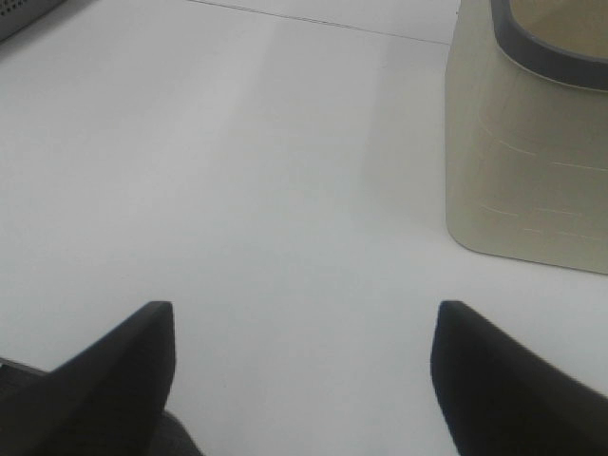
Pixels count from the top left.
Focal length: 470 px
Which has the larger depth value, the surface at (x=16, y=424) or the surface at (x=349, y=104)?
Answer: The surface at (x=349, y=104).
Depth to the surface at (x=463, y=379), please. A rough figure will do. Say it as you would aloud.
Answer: Ten centimetres.
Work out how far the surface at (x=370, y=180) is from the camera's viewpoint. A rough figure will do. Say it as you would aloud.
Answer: Forty-six centimetres.
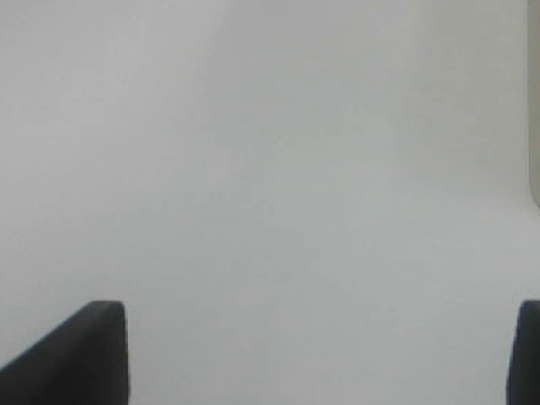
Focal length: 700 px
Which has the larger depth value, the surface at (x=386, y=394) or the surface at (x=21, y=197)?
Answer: The surface at (x=21, y=197).
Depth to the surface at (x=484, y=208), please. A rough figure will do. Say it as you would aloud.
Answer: Forty-one centimetres.
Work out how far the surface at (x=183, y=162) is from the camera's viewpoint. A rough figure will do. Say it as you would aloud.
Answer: Forty-three centimetres.
